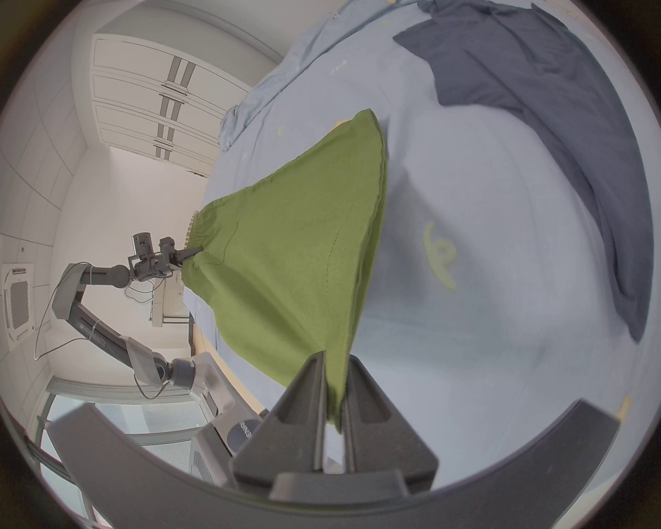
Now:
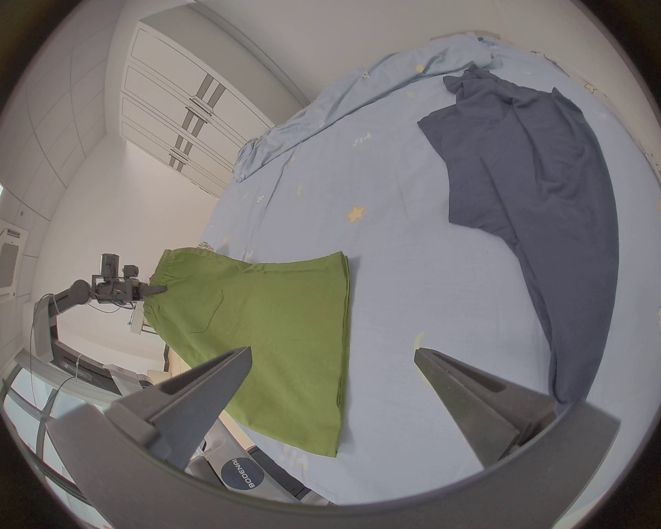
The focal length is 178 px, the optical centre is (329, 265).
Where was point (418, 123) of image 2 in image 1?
[394, 38]
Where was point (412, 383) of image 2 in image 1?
[427, 292]
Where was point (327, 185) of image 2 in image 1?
[306, 115]
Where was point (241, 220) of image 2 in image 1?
[229, 182]
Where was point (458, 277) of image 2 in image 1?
[462, 151]
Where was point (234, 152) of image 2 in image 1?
[217, 126]
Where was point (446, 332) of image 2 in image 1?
[461, 216]
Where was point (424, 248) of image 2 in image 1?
[415, 133]
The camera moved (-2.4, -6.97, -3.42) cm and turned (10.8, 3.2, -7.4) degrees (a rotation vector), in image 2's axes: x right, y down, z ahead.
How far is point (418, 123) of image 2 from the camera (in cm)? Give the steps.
Match in image 1: (394, 38)
Lens distortion: too large to triangulate
Depth by eye: about 28.5 cm
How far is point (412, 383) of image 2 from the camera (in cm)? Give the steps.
Match in image 1: (427, 292)
Lens distortion: too large to triangulate
Depth by eye: about 15.1 cm
